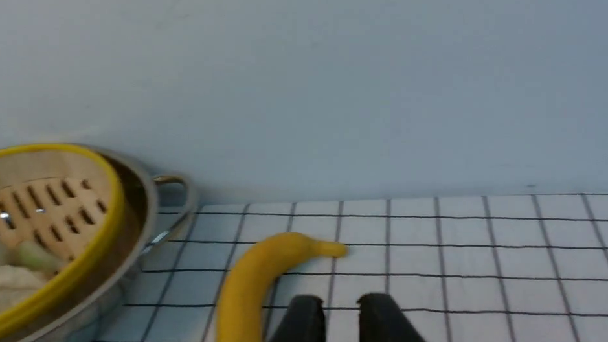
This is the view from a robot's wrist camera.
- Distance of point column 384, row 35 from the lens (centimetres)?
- 49.2 centimetres.
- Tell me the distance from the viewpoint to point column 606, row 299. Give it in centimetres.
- 46.9 centimetres.
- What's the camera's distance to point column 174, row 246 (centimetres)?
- 55.8 centimetres.
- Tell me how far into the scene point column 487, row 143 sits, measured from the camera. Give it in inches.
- 21.7 inches.
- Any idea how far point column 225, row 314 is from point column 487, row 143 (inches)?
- 11.4 inches.
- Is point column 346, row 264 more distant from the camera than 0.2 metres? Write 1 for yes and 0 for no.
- 1
